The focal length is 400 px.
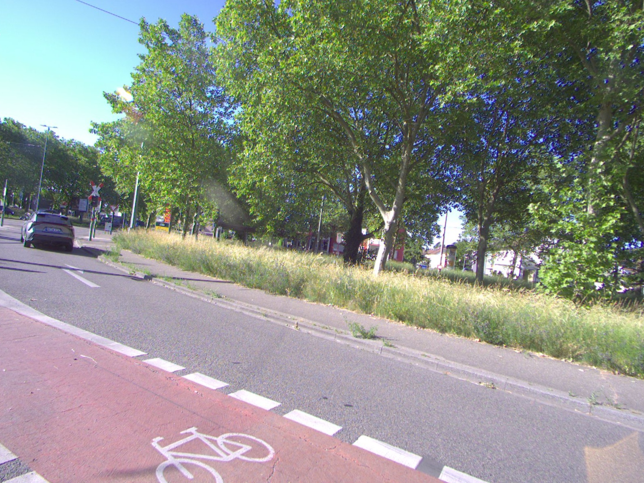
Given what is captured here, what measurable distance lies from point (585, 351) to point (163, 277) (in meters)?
11.0

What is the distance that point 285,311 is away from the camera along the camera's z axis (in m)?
9.17

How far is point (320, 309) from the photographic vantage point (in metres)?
9.89

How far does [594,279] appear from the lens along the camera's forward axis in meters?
12.0

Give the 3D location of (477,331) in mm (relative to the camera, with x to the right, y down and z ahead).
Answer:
(3248, 1799, 8330)

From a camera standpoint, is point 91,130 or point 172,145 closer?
point 91,130

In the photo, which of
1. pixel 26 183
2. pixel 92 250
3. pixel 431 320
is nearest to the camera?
pixel 431 320

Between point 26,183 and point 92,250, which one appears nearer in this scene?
point 92,250

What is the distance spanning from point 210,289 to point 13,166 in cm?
7833

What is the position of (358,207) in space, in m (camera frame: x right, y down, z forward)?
(2.82, -2.53, 31.21)

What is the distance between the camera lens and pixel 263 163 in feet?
55.7

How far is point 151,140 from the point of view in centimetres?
2349

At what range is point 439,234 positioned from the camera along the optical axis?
5640 cm

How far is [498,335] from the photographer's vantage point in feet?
26.8

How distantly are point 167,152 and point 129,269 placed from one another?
36.8ft

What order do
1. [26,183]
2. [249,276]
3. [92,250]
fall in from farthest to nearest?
[26,183] → [92,250] → [249,276]

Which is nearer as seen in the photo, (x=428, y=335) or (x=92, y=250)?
(x=428, y=335)

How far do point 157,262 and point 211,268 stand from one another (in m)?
4.12

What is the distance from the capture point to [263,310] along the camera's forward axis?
9.12m

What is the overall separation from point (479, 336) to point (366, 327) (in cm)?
230

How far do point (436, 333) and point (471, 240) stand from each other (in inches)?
1779

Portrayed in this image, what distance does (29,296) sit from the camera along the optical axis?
7.45m

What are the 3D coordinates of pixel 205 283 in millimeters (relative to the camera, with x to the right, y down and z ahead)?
(-3703, 1296, 12468)
